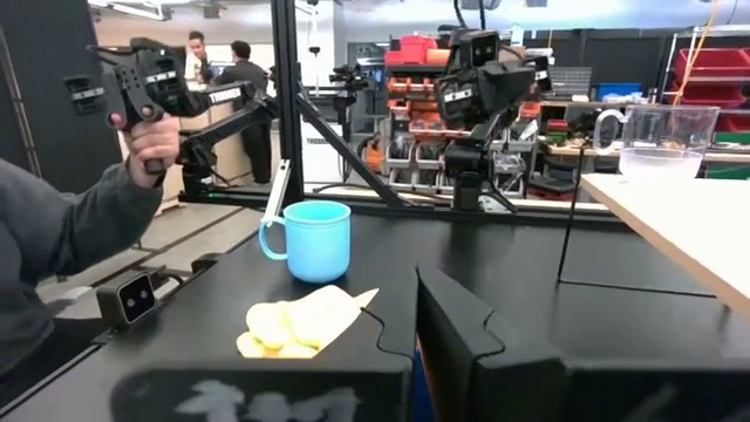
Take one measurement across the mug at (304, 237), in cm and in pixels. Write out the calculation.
Real size: about 10.8 cm
Edge pixels: (304, 202), (304, 280)
Size in the image = 280 - 202 = 78 px
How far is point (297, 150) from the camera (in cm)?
80.9
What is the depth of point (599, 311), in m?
0.448
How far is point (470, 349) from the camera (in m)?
0.061
